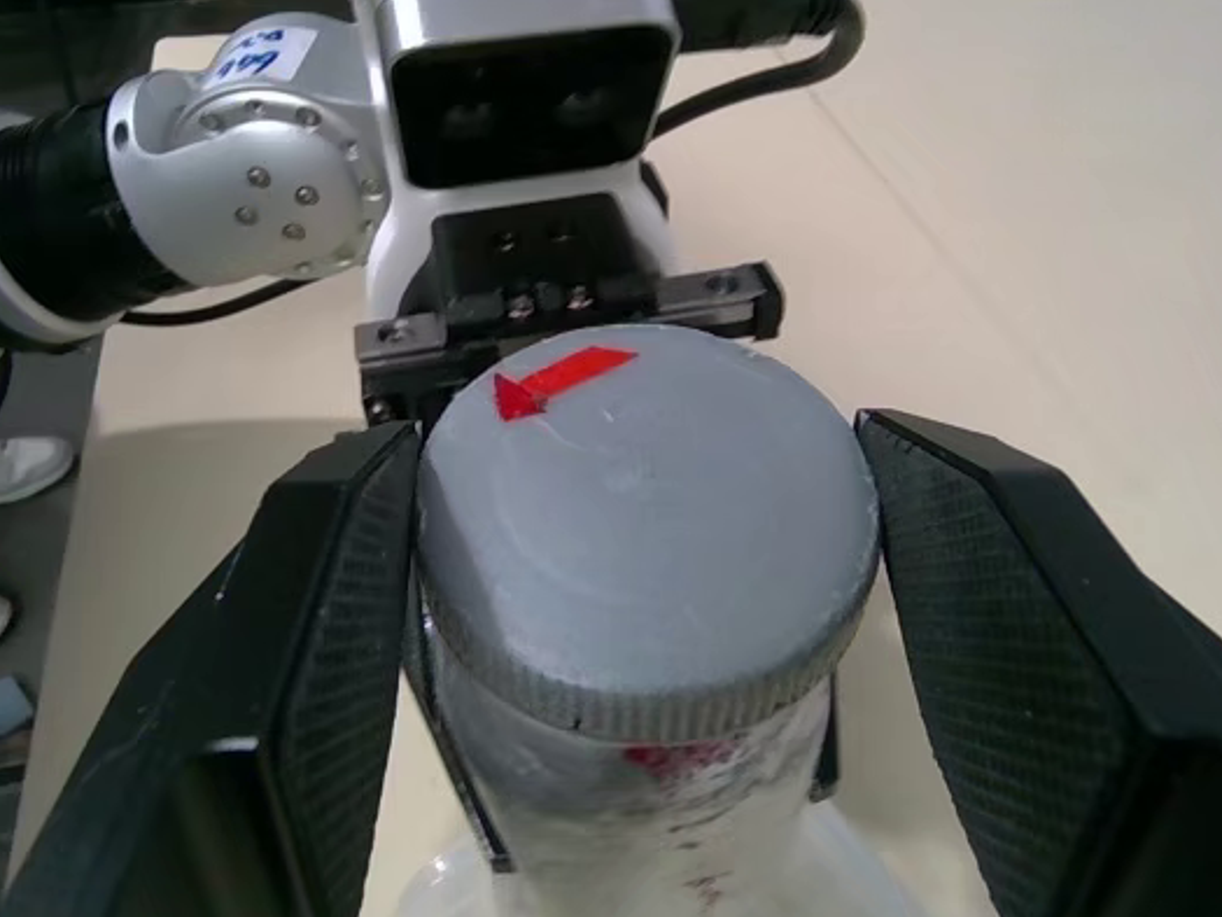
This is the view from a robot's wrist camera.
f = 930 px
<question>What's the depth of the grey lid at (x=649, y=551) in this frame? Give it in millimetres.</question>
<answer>Approx. 88 mm.</answer>
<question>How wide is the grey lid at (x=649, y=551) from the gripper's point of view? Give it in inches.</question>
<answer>Approx. 1.8 in.</answer>
